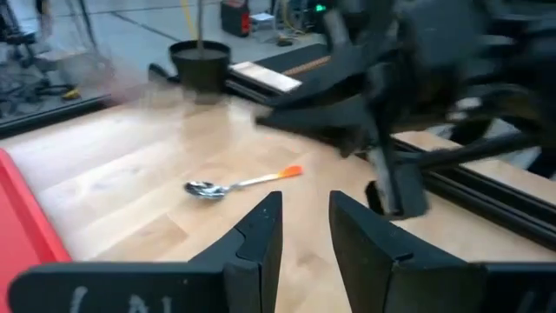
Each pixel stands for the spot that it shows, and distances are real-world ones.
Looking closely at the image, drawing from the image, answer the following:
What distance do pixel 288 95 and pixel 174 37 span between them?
4.14 meters

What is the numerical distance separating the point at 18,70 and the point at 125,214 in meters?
3.09

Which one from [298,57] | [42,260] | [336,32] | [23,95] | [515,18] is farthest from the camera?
[298,57]

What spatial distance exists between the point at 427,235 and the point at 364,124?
232mm

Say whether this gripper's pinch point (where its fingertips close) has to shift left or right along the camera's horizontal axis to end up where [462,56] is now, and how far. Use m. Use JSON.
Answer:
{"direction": "right", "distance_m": 0.080}

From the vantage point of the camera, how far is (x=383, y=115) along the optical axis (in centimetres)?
19.1

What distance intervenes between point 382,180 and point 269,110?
90 mm

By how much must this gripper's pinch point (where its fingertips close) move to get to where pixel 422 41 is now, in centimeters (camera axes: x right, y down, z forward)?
(6.3, -7.9, 3.3)

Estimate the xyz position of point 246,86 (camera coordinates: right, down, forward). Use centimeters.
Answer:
(-7.5, -16.1, 62.2)

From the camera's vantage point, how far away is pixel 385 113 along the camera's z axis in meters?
0.19

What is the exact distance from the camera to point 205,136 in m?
0.48

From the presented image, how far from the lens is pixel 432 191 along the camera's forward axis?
407 millimetres

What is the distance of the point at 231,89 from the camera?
1.980 ft

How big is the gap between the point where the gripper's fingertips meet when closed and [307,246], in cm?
22.5

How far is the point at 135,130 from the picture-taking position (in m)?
0.48

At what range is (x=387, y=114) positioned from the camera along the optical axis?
18.9 centimetres

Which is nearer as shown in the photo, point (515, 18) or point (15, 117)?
point (515, 18)

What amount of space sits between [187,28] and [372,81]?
4608 millimetres

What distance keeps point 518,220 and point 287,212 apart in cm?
29.3

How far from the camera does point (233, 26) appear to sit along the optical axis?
13.278 feet

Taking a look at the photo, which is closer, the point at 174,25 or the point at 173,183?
the point at 173,183

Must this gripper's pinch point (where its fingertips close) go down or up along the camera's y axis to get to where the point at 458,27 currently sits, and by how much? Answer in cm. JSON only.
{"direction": "up", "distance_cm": 8.5}

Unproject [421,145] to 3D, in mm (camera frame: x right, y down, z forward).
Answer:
(250, -24, 494)

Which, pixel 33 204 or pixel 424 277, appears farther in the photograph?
pixel 33 204

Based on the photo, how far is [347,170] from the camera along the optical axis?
436 millimetres

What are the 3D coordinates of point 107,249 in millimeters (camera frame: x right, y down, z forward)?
(-184, 96, 296)

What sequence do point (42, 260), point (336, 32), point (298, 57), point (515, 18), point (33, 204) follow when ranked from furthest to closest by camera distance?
point (298, 57)
point (33, 204)
point (42, 260)
point (336, 32)
point (515, 18)
